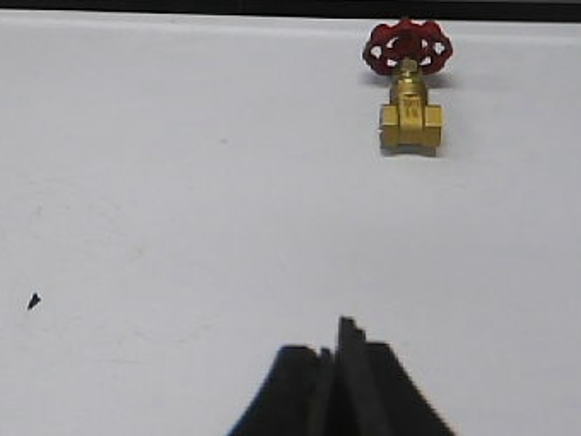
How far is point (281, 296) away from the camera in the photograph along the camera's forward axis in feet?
1.354

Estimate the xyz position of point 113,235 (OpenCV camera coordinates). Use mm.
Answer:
(-91, 9, 439)

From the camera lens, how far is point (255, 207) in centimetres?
44.9

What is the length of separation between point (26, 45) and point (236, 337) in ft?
0.838

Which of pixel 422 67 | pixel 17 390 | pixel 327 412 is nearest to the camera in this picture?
pixel 327 412

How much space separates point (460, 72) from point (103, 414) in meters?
0.294

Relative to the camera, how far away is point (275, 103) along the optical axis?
50.0cm

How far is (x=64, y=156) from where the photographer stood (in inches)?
18.67

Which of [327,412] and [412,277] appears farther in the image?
[412,277]

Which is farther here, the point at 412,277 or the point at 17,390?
the point at 412,277

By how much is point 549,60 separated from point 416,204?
15.0 cm

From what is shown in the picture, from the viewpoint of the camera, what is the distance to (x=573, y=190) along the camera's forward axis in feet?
1.485

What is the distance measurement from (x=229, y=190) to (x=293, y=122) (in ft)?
0.206

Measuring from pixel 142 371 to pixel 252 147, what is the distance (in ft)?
0.489

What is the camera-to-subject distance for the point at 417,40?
0.484 m

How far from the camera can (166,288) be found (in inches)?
16.41

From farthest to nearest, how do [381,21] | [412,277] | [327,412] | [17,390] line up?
1. [381,21]
2. [412,277]
3. [17,390]
4. [327,412]

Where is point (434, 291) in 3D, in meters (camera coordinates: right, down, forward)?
(0.072, 0.036, 0.413)

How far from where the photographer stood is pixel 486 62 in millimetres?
521

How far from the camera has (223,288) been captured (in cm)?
41.6

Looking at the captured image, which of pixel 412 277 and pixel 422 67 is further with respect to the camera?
pixel 422 67

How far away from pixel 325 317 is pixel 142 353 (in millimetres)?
87

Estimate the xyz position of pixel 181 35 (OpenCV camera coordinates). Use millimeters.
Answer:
(-69, -117, 541)
